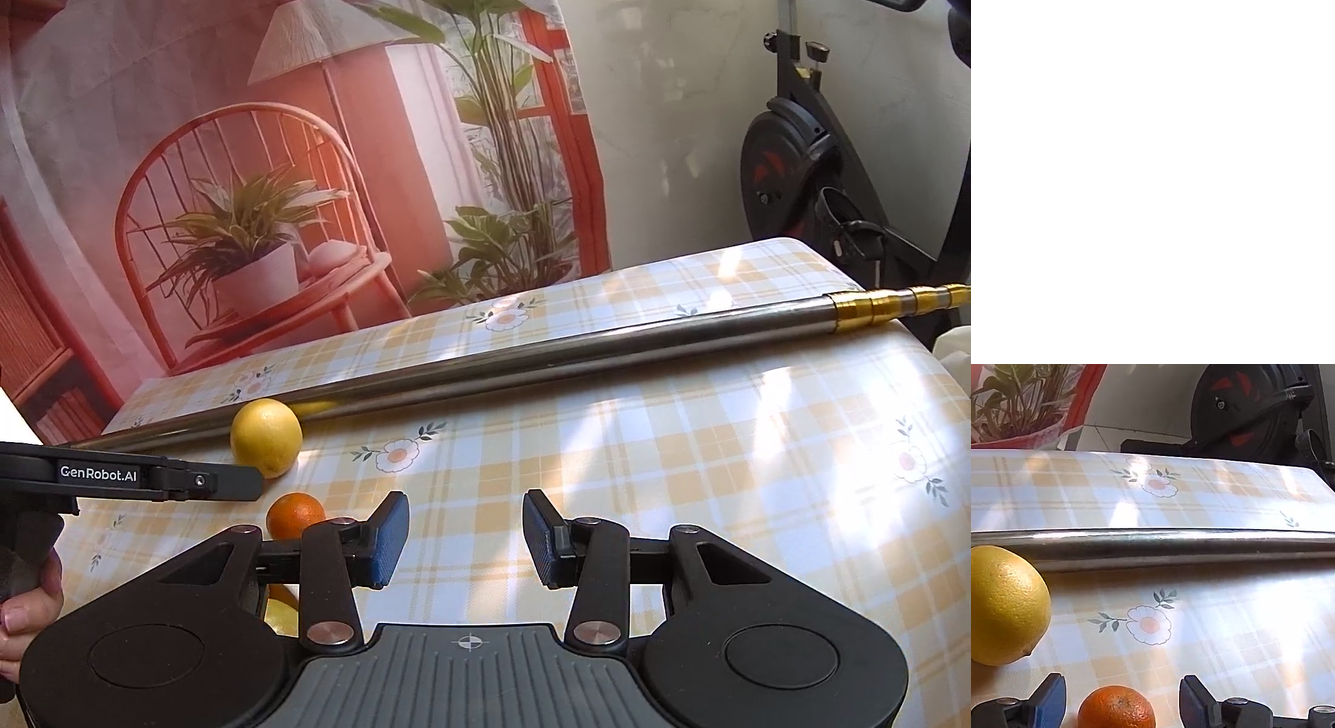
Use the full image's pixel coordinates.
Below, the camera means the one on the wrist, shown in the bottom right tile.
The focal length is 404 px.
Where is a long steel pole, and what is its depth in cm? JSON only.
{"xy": [1181, 542], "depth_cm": 28.1}
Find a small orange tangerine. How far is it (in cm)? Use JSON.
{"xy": [1117, 721], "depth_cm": 18.0}
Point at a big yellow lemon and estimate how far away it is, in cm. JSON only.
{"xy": [993, 606], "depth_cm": 17.4}
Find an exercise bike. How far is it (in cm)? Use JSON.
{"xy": [1262, 391], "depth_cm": 103.7}
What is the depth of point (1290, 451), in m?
1.000
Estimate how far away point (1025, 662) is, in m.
0.214
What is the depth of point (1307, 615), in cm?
31.6
